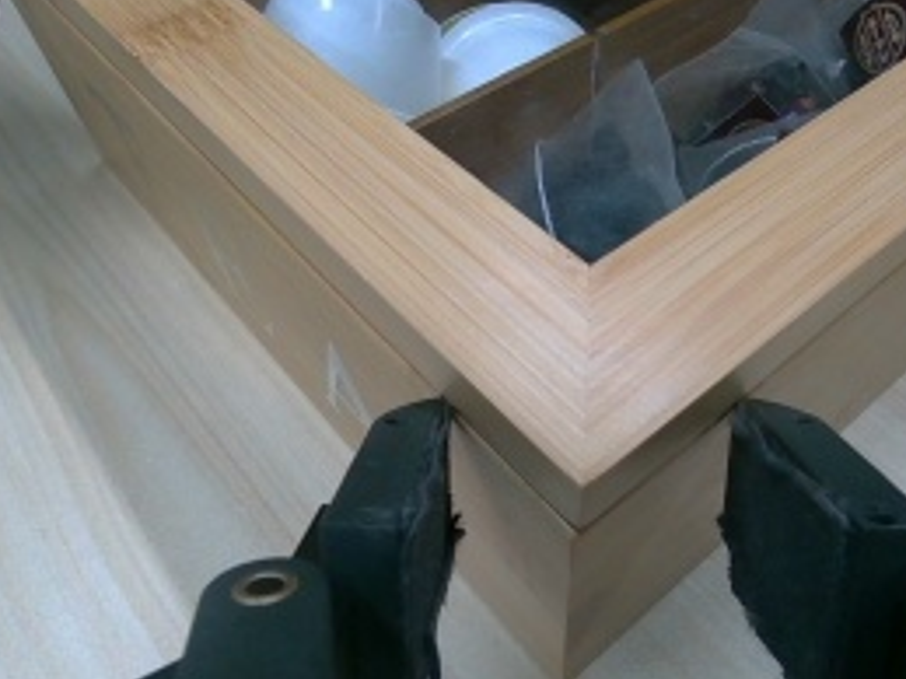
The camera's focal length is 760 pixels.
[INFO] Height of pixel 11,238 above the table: 0mm
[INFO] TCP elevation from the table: 64mm
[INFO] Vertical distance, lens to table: 160mm
